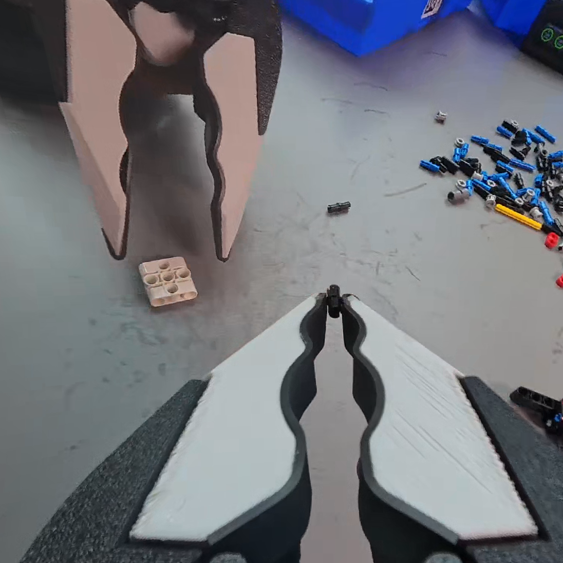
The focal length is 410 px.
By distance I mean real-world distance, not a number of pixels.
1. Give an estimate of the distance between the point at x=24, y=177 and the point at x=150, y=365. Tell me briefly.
14.0 centimeters
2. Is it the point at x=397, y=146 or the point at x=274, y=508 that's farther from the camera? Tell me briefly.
Probably the point at x=397, y=146.
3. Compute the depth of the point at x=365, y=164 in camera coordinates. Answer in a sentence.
The point at x=365, y=164 sits about 32.8 centimeters away.
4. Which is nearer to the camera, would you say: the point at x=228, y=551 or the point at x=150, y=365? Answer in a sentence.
The point at x=228, y=551 is nearer.
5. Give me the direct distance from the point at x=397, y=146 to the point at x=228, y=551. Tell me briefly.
About 34.3 centimeters, straight-line.
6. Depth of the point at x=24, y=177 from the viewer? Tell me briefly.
About 26.6 centimeters.
